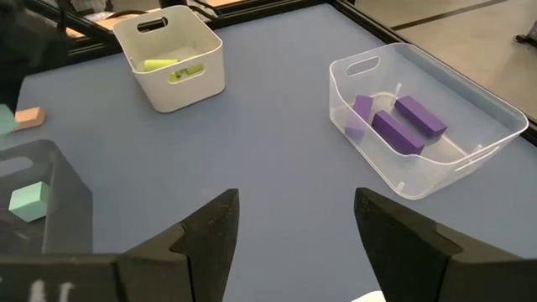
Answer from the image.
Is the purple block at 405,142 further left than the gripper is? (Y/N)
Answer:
N
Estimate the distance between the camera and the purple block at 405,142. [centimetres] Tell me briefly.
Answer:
Maybe 34.0 centimeters.
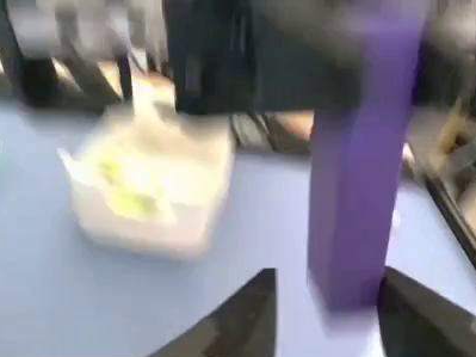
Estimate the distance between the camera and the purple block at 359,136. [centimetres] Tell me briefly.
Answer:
Maybe 7.8 centimeters.
